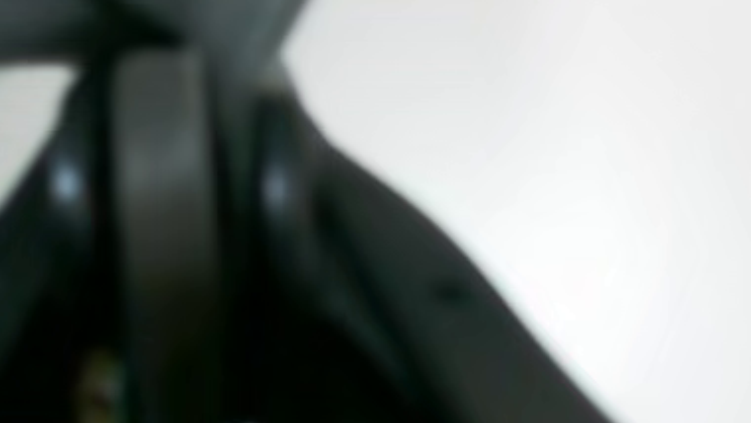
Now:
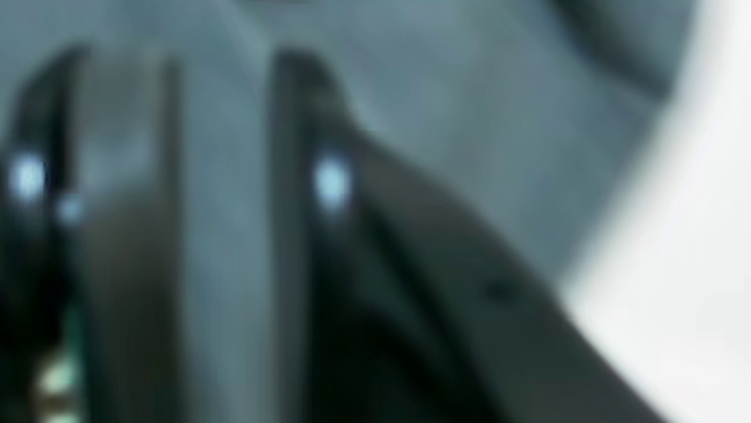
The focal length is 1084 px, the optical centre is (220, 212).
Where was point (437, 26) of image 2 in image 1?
out of view
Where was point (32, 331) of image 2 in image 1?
on the gripper
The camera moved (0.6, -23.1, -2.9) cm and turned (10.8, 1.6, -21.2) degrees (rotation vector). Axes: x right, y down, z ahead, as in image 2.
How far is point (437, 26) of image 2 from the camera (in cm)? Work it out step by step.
In image 1: out of view, so can't triangulate
Depth ≈ 18.5 cm
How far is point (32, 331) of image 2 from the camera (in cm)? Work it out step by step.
In image 1: it moves with the camera, so can't triangulate
Depth ≈ 9.2 cm
